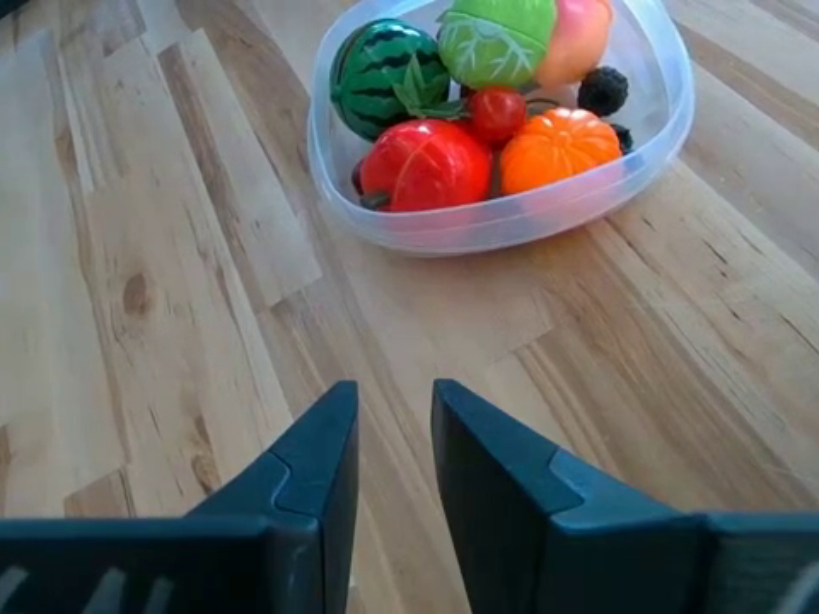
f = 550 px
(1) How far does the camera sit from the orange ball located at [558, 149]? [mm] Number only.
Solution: 255
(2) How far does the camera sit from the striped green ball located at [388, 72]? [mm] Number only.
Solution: 276
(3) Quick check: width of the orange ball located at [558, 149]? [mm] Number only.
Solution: 32
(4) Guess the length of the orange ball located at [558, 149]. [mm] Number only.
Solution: 52
